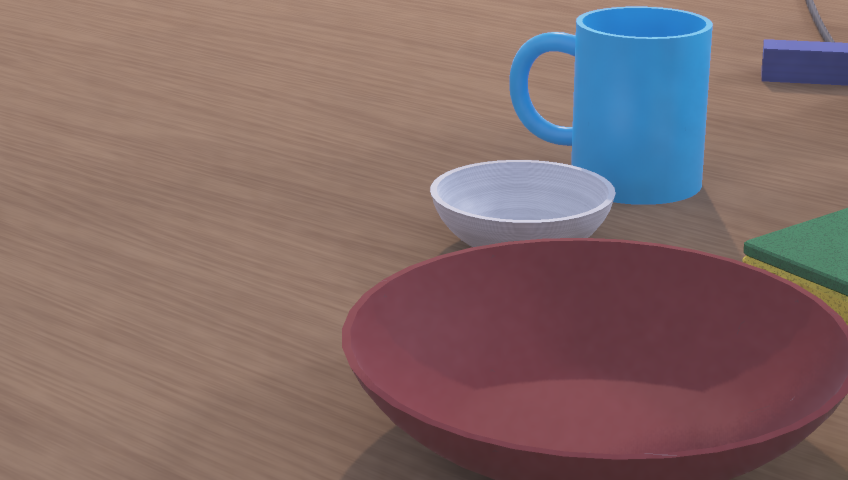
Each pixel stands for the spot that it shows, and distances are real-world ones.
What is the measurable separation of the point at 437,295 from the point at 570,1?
0.631m

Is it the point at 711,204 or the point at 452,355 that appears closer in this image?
the point at 452,355

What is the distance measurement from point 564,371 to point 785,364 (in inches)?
3.26

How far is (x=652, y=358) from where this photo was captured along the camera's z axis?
594 mm

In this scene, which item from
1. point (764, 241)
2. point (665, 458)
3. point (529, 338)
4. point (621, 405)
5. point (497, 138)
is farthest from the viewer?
point (497, 138)

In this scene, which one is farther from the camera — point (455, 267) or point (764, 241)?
point (764, 241)

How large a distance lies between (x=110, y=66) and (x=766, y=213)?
463 mm

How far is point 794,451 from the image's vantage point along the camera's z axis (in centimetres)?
54.1

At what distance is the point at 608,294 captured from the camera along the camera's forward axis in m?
0.614

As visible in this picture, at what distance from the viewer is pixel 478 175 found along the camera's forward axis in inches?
29.27

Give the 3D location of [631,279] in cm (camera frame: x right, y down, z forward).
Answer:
(8.2, 1.6, 61.4)

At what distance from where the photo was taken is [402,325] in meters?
0.578

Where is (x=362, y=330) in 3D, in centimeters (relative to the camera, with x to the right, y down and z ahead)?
(-2.2, 3.2, 55.3)

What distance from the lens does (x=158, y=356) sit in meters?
0.613

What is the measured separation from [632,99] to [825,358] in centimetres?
24.0

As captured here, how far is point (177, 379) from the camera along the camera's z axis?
594mm

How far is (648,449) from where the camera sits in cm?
53.4
